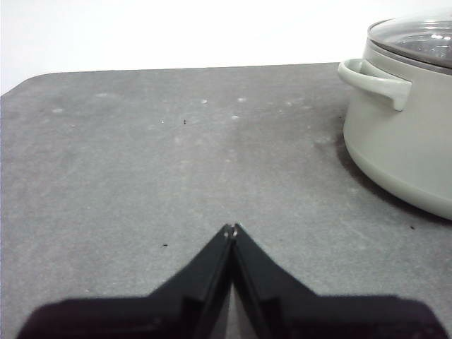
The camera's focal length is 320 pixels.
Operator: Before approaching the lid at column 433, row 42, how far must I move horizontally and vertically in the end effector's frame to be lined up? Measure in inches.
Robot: Right 9.1 inches, up 3.1 inches
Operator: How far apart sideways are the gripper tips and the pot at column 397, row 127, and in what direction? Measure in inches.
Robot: Right 5.5 inches
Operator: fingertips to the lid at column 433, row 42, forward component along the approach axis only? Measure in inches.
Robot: About 11.0 inches
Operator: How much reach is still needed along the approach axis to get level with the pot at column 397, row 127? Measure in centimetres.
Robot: About 15.3 centimetres
